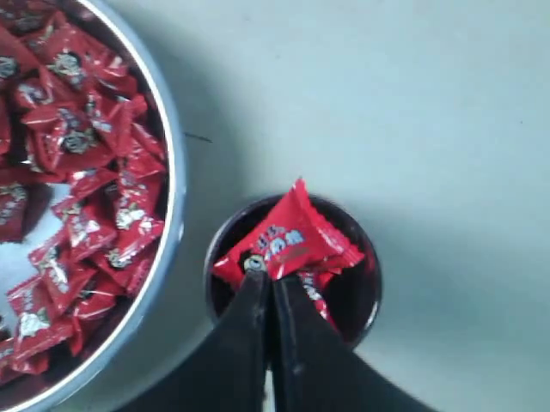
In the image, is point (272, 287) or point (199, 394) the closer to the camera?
point (199, 394)

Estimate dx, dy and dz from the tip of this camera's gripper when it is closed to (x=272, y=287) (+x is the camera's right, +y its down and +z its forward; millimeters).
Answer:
(0, -8, -17)

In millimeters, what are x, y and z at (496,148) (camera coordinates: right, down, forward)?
(122, -22, 235)

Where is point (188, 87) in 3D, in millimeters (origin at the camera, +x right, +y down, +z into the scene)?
(-48, -57, 240)

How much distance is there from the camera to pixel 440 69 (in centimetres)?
23.8

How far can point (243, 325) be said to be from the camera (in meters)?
0.086

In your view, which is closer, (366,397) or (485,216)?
(366,397)

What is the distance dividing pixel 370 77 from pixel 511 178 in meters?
0.095

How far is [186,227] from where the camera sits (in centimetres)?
23.5

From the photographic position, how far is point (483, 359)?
0.753 ft

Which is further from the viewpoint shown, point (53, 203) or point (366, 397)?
point (53, 203)

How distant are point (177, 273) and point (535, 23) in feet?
0.798

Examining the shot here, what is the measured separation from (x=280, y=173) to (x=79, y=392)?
16.1 cm

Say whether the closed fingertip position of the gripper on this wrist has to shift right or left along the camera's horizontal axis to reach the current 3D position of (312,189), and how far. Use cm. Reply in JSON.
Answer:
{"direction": "right", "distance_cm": 2.2}

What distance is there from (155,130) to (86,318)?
0.101 m

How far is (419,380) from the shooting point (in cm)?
22.9

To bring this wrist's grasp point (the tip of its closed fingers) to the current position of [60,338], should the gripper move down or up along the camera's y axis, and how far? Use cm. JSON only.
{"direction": "down", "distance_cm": 4.2}

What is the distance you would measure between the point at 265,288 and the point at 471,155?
0.178 meters

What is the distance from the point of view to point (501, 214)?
23.3 centimetres

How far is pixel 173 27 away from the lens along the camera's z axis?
24.2cm

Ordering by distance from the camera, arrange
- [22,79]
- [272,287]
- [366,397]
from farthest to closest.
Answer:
[22,79]
[272,287]
[366,397]

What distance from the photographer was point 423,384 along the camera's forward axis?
22.9 cm

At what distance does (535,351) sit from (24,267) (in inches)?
11.00

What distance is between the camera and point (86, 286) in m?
0.214

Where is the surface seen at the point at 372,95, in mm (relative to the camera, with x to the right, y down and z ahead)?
(55, -52, 237)

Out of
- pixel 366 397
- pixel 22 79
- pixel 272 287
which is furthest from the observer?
pixel 22 79

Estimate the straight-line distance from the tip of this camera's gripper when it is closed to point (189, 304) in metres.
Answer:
0.126
